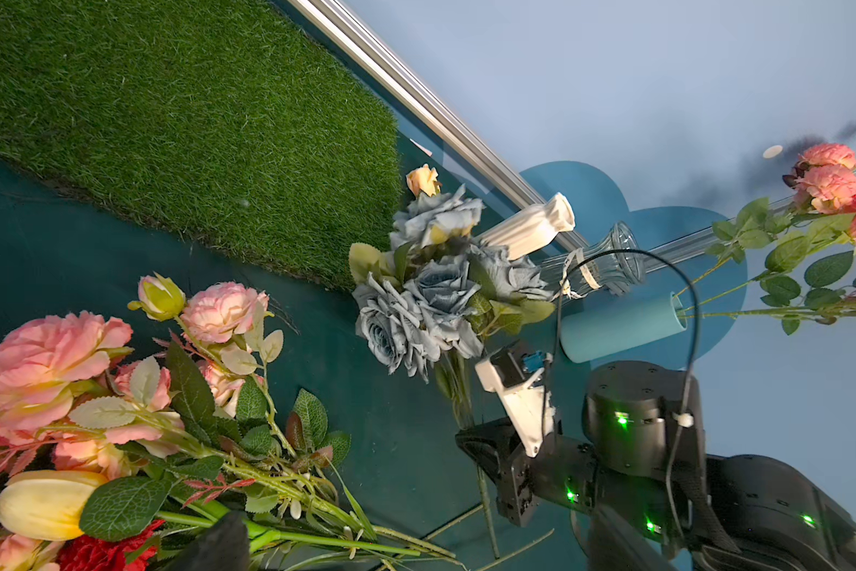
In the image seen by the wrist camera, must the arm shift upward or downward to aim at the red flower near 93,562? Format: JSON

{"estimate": "down"}

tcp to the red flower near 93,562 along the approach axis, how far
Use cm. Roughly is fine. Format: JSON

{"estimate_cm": 6}

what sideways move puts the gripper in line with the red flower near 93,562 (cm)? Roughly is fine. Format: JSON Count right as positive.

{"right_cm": -18}

